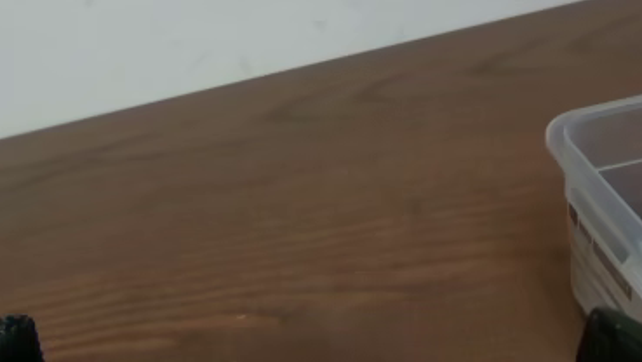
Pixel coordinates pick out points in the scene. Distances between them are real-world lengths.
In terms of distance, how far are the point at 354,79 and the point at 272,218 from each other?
20.8cm

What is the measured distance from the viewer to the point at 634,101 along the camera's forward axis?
0.857ft

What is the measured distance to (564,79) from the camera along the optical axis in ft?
1.565

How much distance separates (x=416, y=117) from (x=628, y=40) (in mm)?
212

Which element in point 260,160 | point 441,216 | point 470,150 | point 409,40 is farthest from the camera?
point 409,40

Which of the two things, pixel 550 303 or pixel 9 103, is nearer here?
pixel 550 303

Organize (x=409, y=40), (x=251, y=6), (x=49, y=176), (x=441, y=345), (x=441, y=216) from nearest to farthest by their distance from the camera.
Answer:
(x=441, y=345) < (x=441, y=216) < (x=49, y=176) < (x=251, y=6) < (x=409, y=40)

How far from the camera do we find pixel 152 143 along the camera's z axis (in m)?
0.534

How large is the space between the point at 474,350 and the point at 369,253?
0.299ft

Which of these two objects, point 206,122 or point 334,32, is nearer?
point 206,122

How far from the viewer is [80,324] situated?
358 millimetres

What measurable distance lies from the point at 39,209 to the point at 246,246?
21.5 cm

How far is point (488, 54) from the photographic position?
1.777 ft

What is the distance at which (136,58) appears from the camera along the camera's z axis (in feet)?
1.895

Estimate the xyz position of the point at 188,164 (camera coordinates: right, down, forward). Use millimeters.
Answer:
(-115, -15, 488)

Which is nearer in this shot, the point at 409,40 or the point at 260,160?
the point at 260,160

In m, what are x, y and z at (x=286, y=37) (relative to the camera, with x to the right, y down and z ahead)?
(-0.037, -0.150, 0.582)

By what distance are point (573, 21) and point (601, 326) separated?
0.542 meters

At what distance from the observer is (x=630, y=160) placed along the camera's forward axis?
0.276 m

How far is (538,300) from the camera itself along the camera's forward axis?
30.6 centimetres

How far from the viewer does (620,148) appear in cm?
27.0

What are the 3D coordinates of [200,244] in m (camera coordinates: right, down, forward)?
(-0.085, 0.044, 0.399)

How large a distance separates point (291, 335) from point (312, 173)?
152 millimetres
